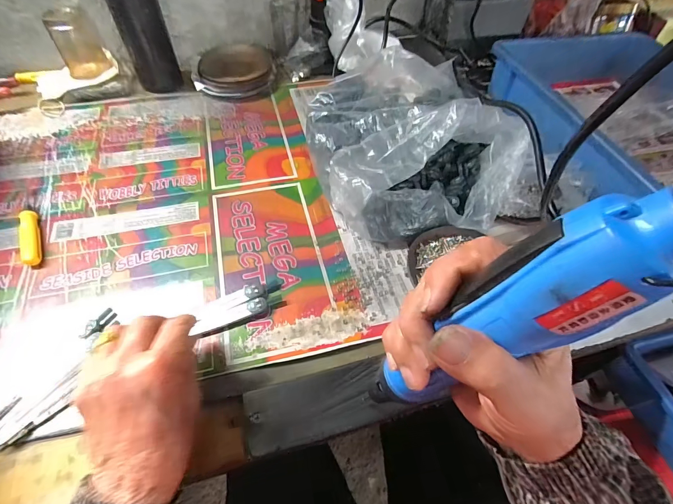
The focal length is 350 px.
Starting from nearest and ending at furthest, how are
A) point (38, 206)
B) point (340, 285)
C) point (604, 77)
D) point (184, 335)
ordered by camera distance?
point (184, 335) < point (340, 285) < point (38, 206) < point (604, 77)

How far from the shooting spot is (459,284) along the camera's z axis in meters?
0.154

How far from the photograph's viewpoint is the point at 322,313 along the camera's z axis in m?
0.339

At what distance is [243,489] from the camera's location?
0.412m

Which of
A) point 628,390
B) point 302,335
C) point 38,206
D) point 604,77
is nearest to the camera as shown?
point 302,335

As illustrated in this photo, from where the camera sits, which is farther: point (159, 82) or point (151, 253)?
point (159, 82)

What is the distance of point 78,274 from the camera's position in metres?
0.355

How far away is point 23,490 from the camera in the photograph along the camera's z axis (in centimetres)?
24.7

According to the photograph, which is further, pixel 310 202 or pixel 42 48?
pixel 42 48

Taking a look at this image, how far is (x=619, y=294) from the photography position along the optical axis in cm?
10.2

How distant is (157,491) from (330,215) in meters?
0.297

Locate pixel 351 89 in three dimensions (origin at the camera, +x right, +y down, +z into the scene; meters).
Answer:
(0.021, -0.228, 0.485)

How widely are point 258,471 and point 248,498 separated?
28 millimetres

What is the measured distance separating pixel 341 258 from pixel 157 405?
0.222 metres

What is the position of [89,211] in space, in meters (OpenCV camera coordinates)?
(-0.287, -0.047, 0.404)

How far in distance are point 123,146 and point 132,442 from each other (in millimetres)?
408

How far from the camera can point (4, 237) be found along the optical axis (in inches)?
14.85

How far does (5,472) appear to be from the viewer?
25.3cm

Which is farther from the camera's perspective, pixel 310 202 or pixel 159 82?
pixel 159 82

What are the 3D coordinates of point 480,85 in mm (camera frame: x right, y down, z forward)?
(253, -292, 609)

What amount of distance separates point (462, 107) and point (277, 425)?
1.238 feet

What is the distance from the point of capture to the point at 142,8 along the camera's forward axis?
47.6 cm

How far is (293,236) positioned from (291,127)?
20.8cm
